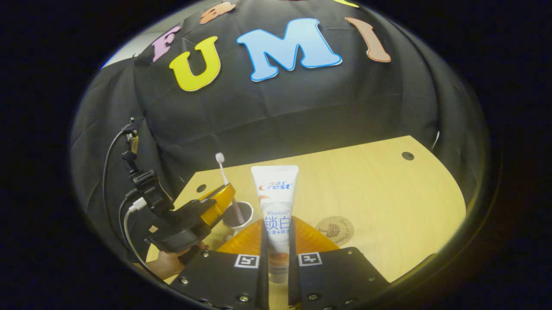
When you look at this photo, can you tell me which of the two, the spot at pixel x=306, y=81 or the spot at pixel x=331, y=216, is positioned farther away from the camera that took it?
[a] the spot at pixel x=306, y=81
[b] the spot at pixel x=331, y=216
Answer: a
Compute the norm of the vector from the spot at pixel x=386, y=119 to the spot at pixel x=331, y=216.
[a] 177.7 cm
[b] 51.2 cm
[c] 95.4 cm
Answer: b
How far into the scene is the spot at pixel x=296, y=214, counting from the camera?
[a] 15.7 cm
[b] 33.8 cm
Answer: b
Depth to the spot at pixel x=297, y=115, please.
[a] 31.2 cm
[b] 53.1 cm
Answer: b
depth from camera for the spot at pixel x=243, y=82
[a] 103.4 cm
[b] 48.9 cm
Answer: b
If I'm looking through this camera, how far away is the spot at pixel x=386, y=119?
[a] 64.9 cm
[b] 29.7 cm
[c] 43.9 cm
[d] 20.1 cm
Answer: c
